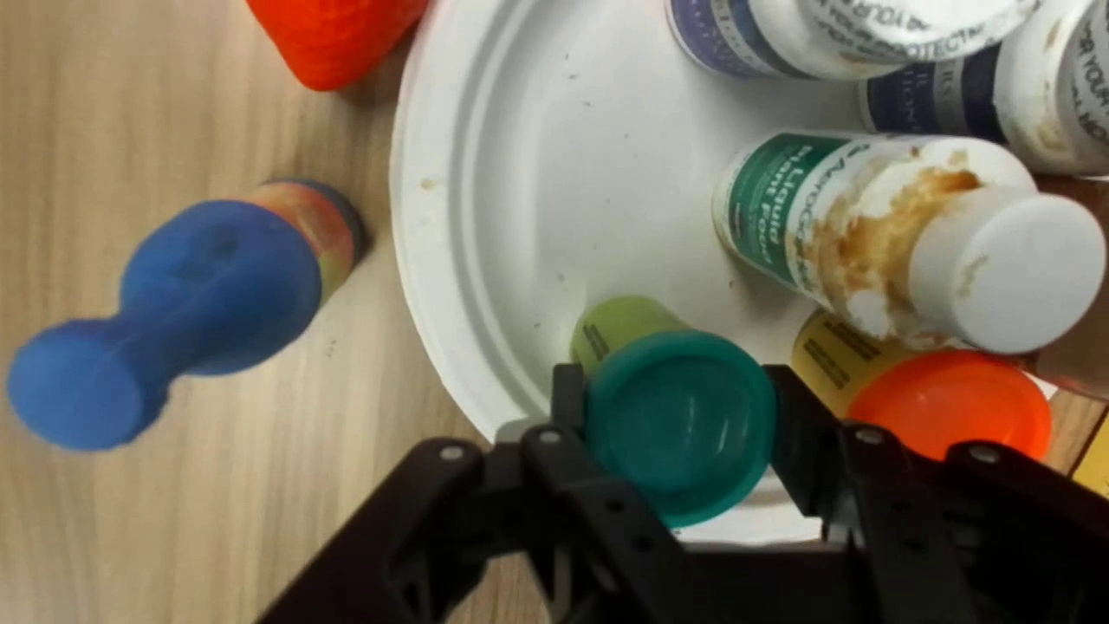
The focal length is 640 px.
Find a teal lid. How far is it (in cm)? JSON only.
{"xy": [680, 425], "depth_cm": 15.3}
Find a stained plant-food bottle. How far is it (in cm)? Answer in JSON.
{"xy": [866, 226], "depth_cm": 11.7}
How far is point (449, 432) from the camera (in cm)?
20.8
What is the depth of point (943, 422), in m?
0.15
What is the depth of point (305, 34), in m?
0.14
